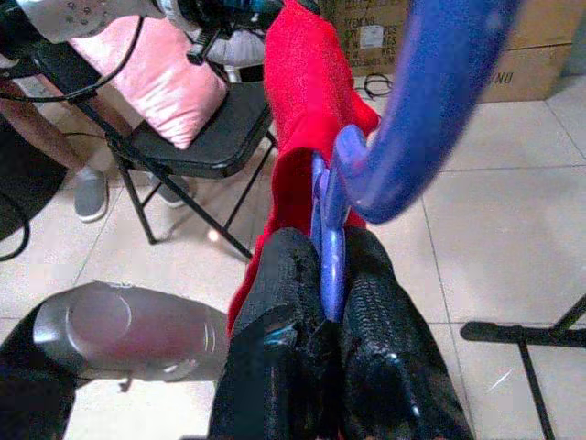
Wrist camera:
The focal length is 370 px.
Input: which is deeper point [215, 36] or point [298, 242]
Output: point [215, 36]
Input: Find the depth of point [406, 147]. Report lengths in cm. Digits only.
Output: 6.1
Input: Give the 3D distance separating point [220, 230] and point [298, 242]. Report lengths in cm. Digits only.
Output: 101.1
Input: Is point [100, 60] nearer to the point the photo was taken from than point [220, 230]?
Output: yes
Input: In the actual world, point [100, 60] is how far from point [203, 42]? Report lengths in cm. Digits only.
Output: 70.2
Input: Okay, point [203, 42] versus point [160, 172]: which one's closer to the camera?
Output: point [203, 42]
